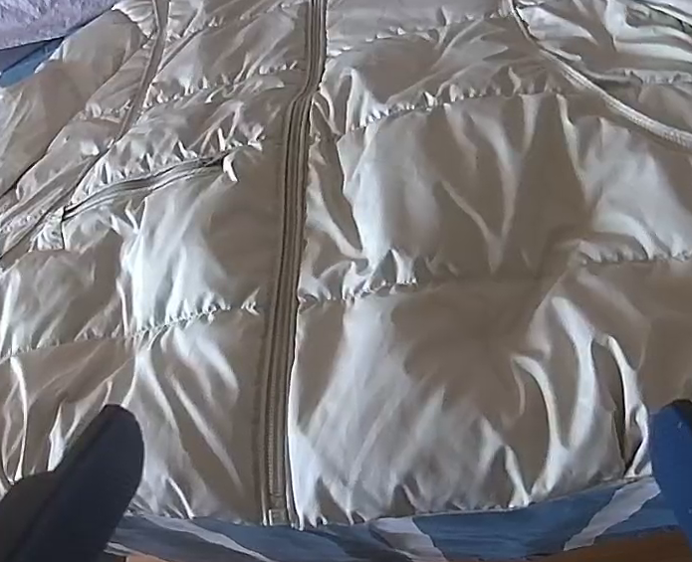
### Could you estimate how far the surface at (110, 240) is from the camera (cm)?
33.4 cm

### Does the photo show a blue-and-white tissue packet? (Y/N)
N

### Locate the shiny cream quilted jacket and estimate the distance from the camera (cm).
(453, 230), 25.9 cm

